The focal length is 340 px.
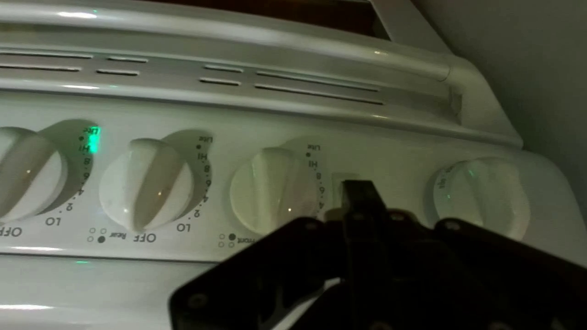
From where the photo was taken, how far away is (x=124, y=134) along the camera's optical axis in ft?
0.69

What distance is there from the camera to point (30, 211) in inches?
6.92

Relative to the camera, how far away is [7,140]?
0.17 meters

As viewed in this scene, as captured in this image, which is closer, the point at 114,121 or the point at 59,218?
the point at 59,218

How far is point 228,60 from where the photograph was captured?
285 mm

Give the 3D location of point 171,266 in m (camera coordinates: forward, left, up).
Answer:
(0.185, 0.068, -0.055)

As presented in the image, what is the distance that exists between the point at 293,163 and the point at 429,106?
16.0 cm

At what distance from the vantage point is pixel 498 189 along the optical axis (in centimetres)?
19.8

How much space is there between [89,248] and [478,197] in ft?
0.73

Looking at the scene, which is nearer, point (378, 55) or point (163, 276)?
point (163, 276)

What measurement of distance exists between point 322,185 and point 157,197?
9.7cm

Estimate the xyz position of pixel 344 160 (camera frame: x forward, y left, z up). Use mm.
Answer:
(223, -33, 4)

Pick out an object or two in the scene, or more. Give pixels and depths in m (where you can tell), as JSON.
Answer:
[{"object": "burner knob", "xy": [270, 193], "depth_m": 0.182}, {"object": "switch", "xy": [338, 181]}, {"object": "large knob", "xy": [486, 201], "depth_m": 0.198}]

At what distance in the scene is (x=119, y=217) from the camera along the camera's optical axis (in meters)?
0.17

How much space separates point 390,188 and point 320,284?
0.11m

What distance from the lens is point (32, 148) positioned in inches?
7.02

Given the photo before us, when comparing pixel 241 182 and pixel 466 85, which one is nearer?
pixel 241 182

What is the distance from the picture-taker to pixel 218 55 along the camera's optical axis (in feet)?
0.94
